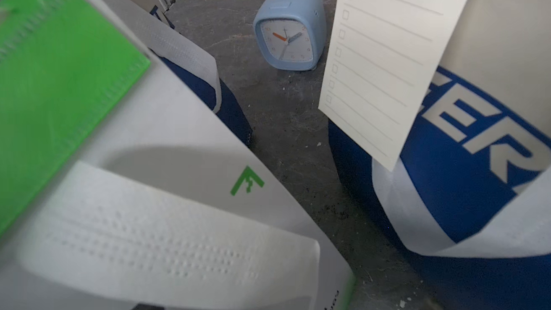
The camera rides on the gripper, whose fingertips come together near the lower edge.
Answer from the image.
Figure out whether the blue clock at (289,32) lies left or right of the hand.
Going by the photo, left.
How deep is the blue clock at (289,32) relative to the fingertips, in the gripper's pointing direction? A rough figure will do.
I'd say 34 cm.
